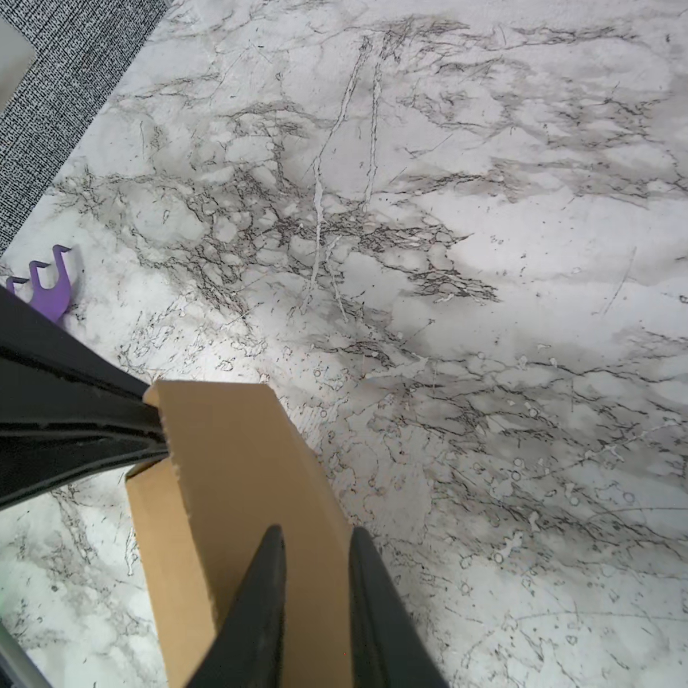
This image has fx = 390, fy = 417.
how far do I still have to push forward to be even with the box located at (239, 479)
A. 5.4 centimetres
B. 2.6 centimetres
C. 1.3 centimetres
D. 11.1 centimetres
B.
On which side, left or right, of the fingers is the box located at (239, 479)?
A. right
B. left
B.
